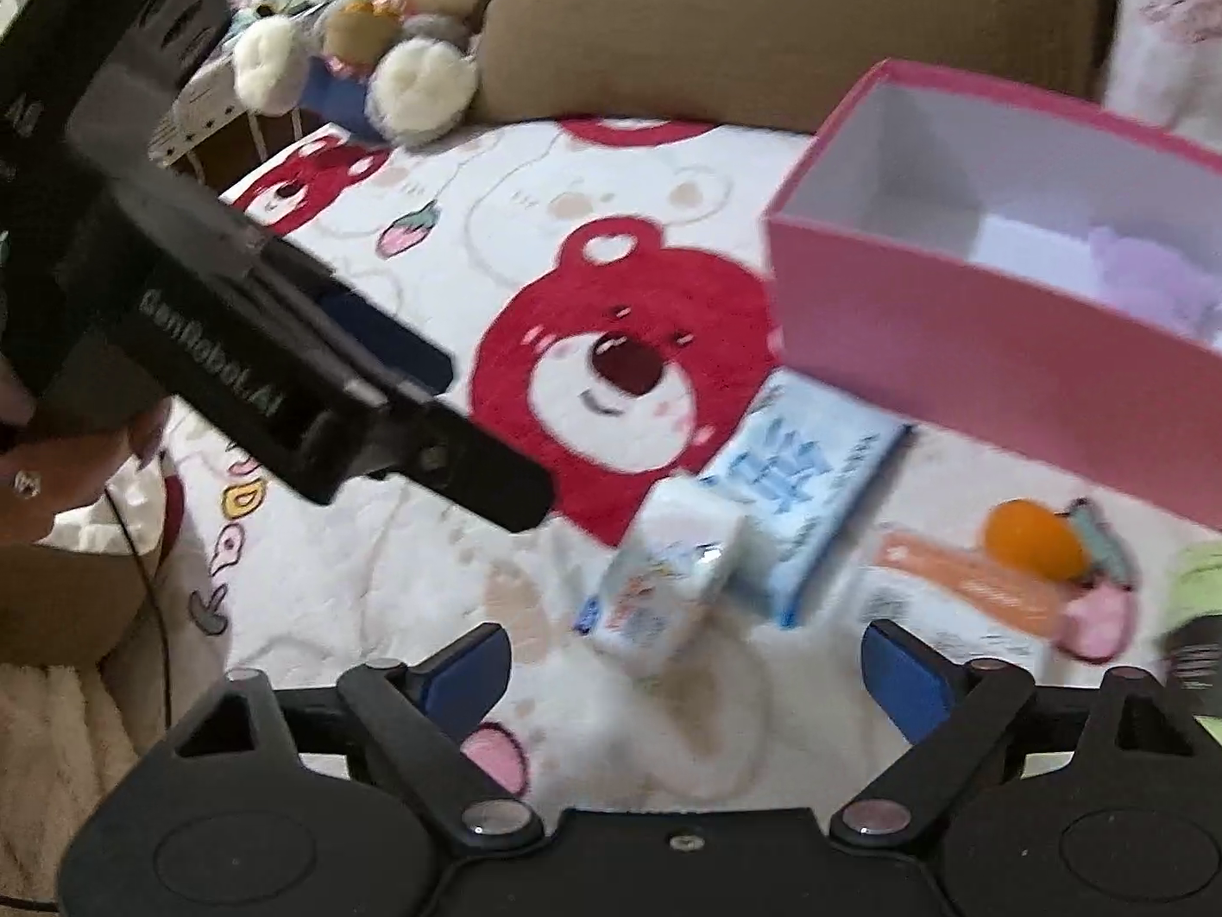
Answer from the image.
I'm curious how wide the small white packet seen at (680, 549) is. I need it in cm. Just the number.
4.5

How far is the purple plush seen at (1155, 284) from me, looking through this camera? I need it in cm. Just the number.
30.0

How far into the scene is the orange egg-shaped sponge seen at (1025, 537), counting from the camera? I need it in cm. Just the number.
24.4

Estimate depth: the pink box seen at (929, 256). I need it in cm. Just the number.
22.9

